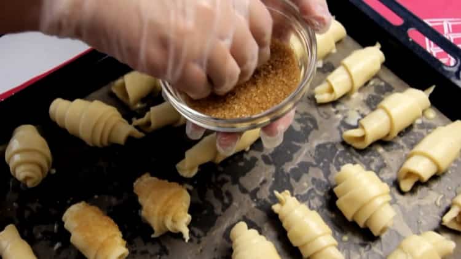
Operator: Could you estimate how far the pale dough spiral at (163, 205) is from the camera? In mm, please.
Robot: 600 mm or so.
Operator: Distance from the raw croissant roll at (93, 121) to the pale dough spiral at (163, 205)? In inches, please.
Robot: I'd say 4 in.
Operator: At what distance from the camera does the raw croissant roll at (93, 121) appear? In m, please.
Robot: The depth is 0.63 m.
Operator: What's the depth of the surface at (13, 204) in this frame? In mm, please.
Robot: Somewhere near 630 mm.
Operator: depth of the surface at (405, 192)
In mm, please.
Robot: Close to 627 mm.
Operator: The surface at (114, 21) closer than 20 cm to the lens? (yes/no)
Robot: no
